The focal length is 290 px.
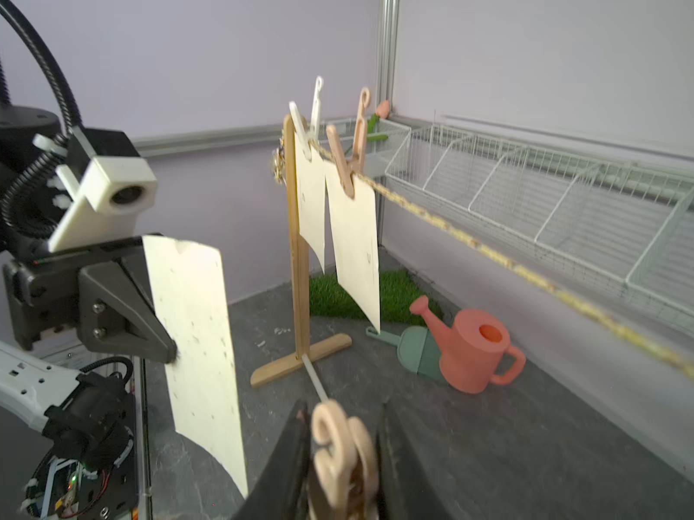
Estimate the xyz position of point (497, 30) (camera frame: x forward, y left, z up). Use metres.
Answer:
(0.545, -0.280, 0.401)

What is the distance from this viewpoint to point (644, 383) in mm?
502

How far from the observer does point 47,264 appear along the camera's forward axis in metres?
0.176

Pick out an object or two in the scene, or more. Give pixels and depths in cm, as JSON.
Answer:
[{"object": "beige peg", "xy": [340, 446], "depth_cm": 7.8}]

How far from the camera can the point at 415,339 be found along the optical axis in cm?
66.5

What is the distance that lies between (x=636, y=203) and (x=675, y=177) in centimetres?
6.4

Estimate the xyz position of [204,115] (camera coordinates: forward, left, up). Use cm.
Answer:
(61.8, 31.1, 29.3)

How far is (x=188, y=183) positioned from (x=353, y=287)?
0.525 m

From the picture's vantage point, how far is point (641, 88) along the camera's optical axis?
0.412 m

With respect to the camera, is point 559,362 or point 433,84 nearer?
point 559,362

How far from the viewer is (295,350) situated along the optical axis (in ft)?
2.110

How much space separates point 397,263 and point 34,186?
2.720ft

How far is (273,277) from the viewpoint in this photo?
87.0cm

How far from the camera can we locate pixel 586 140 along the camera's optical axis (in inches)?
18.69

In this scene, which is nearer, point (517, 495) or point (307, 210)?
point (307, 210)

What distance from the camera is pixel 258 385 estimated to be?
1.870ft

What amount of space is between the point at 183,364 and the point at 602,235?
2.035 ft

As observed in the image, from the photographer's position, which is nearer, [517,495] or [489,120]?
[517,495]
